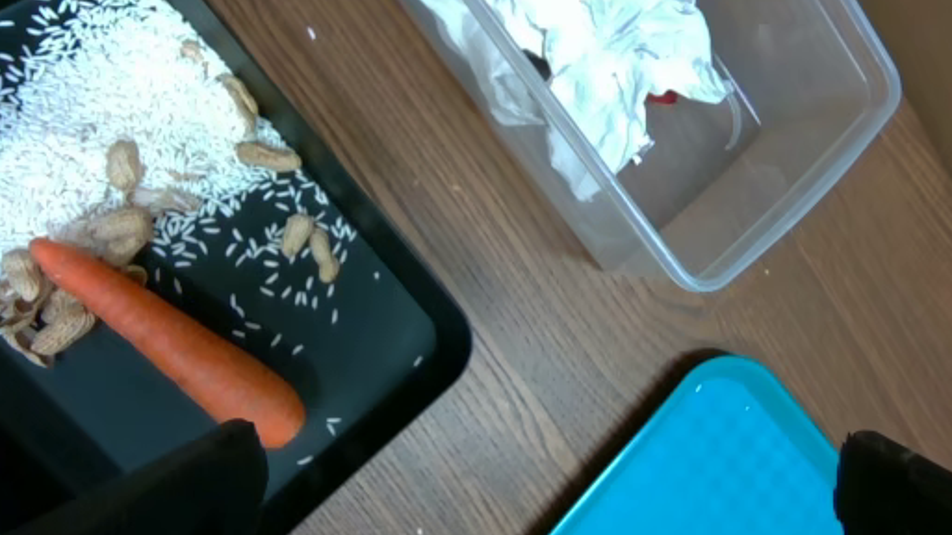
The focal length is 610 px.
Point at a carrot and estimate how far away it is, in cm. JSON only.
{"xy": [219, 376], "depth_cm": 26.3}
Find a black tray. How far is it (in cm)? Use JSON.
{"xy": [82, 418], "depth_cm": 26.6}
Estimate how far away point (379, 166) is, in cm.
32.5
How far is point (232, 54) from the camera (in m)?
0.29
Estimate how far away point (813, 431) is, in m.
0.41
